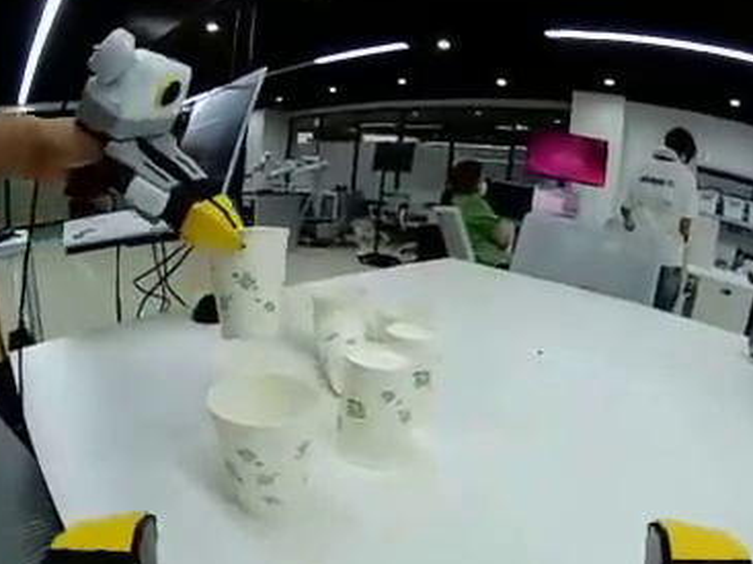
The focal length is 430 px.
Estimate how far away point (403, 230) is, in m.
4.912
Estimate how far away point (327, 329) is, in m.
0.477
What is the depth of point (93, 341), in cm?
50.6
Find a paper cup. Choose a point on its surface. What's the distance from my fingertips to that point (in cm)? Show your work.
Where the fingertips would meet: at (432, 494), depth ≈ 12.8 cm
Paper cup: at (376, 425), depth ≈ 33.7 cm
Ahead = object depth - fingertip depth = 33.7 - 12.8 = 20.9 cm
Right of the fingertips ≈ -2.7 cm
Down from the fingertips ≈ 3.0 cm
Total distance = √(ahead² + right² + down²) = √(20.9² + (-2.7)² + 3.0²) = 21.3 cm
